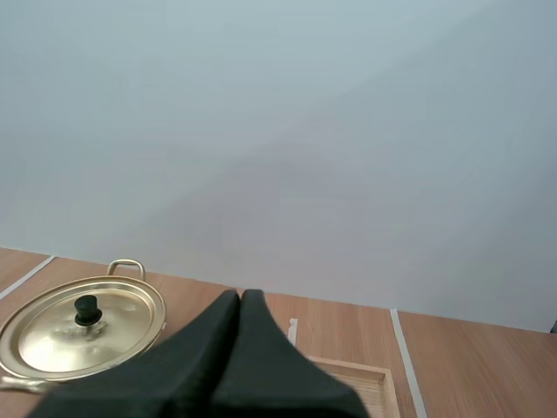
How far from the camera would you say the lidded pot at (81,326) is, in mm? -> 376
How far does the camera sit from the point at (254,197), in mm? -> 518
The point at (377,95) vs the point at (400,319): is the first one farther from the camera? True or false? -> False.
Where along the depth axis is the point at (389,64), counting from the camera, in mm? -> 418
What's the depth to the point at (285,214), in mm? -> 523
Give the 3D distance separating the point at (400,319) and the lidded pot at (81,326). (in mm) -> 454
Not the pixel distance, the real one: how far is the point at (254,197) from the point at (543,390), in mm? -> 470
